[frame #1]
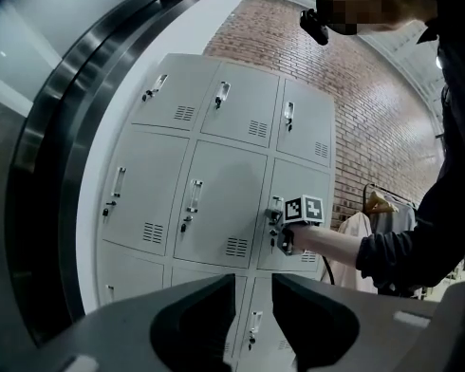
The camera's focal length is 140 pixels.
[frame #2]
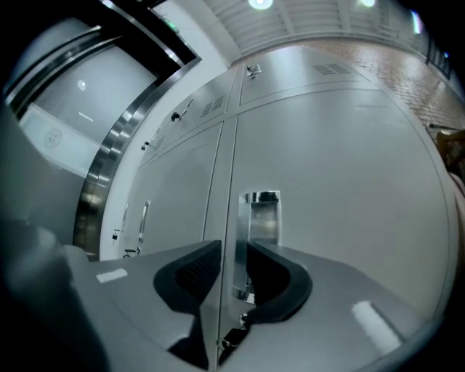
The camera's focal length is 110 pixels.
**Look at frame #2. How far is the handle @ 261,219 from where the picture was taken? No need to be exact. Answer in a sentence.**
Looking through the camera, the handle @ 261,219 is about 110 mm away.

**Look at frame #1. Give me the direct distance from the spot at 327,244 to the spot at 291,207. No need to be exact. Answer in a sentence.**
The real-world distance between the spot at 327,244 and the spot at 291,207 is approximately 136 mm.

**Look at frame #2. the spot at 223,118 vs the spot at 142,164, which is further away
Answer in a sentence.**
Between the spot at 223,118 and the spot at 142,164, the object deeper in the scene is the spot at 142,164.

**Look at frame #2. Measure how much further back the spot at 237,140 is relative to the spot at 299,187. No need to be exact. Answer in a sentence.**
Along the optical axis, the spot at 237,140 is offset behind the spot at 299,187 by 65 mm.

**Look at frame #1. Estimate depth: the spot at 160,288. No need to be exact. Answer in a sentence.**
Measured from the camera, the spot at 160,288 is 411 mm away.

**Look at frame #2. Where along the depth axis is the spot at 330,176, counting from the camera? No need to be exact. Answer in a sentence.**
The spot at 330,176 lies at roughly 85 mm from the camera.

